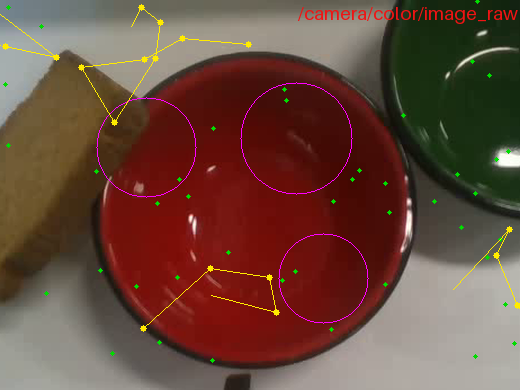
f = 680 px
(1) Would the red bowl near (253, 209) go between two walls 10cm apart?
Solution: No.
